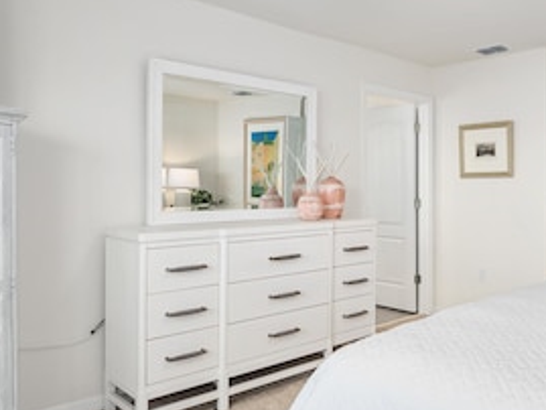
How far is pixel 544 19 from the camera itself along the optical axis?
10.4ft

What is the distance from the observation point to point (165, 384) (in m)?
2.89

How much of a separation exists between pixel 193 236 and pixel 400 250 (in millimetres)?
2711

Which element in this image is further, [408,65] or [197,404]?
[408,65]

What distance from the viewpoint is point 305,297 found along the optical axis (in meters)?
3.34

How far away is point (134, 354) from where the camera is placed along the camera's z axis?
2899mm

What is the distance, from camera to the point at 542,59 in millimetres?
3839

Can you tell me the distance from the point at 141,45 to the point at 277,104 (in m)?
0.95

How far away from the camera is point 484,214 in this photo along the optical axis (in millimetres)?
4360

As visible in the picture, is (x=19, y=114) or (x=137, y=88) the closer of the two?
(x=19, y=114)

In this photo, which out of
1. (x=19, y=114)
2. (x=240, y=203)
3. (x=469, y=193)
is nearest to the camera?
(x=19, y=114)

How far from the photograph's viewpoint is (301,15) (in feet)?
11.6

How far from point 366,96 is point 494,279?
6.50 feet

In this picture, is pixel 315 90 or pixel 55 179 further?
pixel 315 90

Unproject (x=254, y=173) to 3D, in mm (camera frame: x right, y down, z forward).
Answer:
(-79, -224, 3730)

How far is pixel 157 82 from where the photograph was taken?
333 centimetres

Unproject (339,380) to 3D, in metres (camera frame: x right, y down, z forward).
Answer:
(0.20, 0.49, 1.47)

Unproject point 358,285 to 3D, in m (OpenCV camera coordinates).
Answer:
(0.63, 0.56, 3.60)

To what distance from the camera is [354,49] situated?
4241 mm

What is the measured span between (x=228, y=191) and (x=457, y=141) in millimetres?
2276

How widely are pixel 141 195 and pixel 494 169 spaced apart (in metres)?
2.84

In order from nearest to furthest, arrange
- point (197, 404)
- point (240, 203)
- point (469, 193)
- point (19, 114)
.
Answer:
point (19, 114) → point (197, 404) → point (240, 203) → point (469, 193)

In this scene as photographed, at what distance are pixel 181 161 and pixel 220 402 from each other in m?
1.45
